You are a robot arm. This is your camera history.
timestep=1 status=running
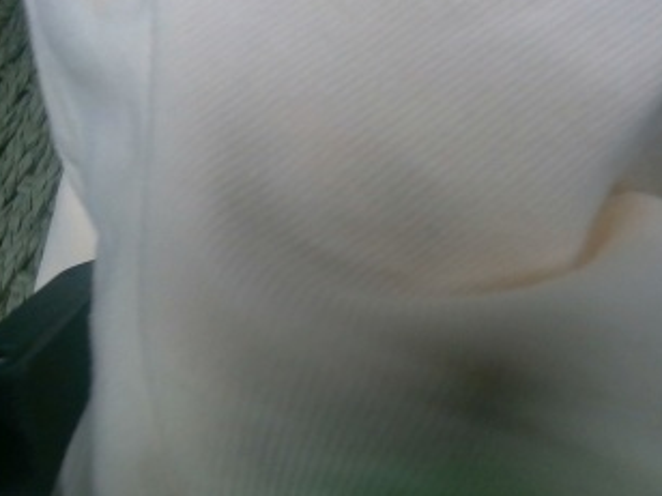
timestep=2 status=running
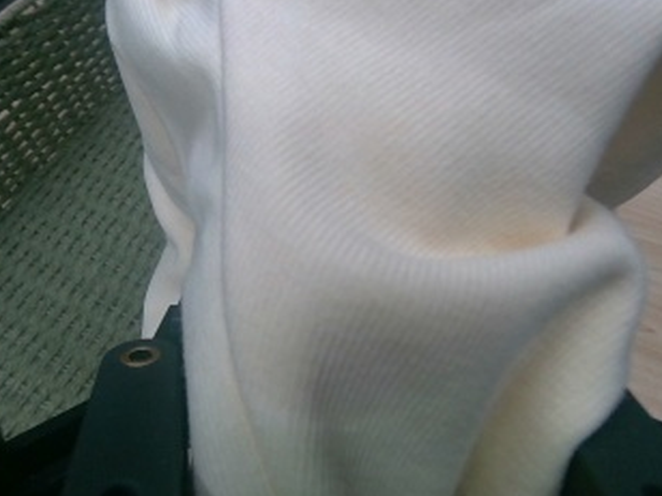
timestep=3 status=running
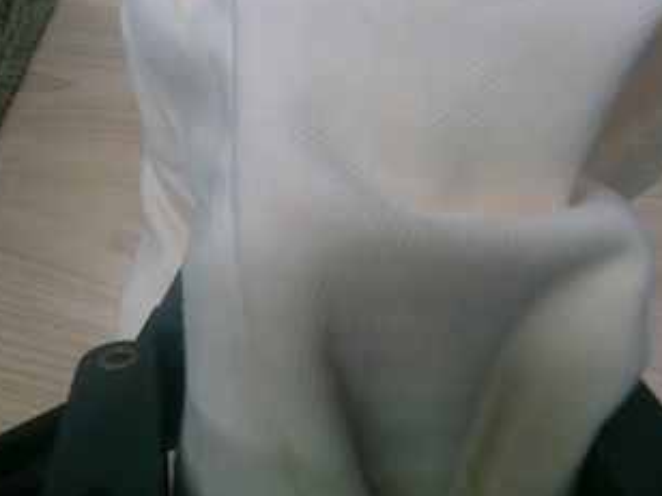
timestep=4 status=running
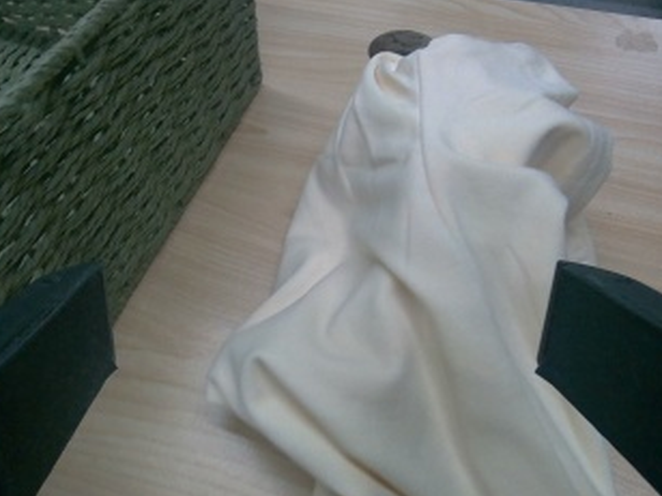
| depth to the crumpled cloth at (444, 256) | 15.4 cm |
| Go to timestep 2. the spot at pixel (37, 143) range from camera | 34.4 cm |
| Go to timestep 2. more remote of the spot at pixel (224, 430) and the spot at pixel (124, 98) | the spot at pixel (124, 98) |
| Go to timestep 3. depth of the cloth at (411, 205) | 5.3 cm |
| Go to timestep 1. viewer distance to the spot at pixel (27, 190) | 12.0 cm |
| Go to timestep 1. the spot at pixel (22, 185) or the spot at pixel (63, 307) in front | the spot at pixel (63, 307) |
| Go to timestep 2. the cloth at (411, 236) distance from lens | 5.3 cm |
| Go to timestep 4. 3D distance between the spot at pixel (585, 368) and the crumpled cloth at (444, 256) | 7.2 cm |
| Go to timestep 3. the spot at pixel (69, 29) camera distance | 16.3 cm |
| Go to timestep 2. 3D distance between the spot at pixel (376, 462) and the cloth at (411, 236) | 3.0 cm |
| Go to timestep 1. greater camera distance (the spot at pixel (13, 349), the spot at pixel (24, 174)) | the spot at pixel (24, 174) |
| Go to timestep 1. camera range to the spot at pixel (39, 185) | 12.0 cm |
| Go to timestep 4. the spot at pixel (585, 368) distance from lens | 8.6 cm |
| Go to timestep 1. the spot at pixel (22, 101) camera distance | 12.7 cm |
